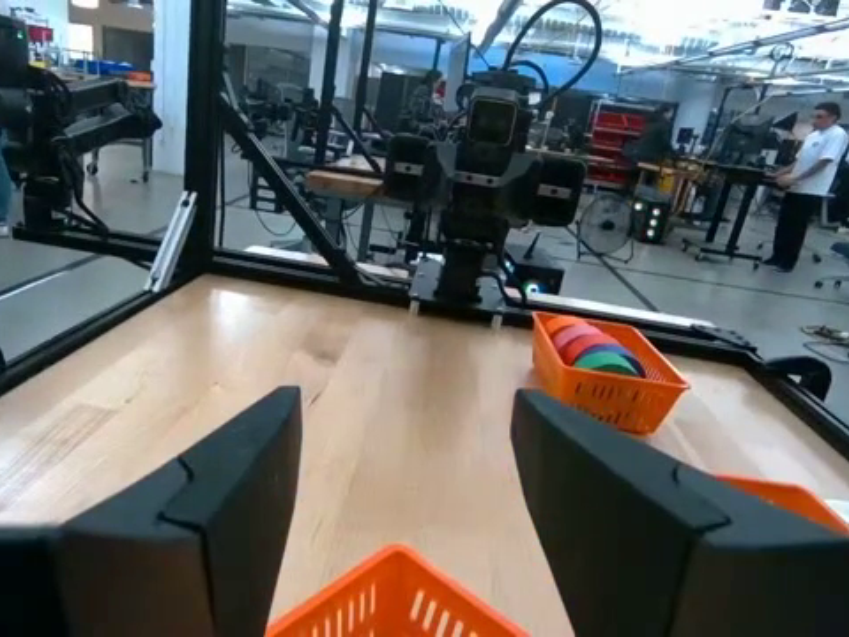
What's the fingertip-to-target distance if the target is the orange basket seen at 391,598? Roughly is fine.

Roughly 0.18 m.

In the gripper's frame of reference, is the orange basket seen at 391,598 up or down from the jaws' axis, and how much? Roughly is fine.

0.15 m down.

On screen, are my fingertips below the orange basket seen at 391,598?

No.

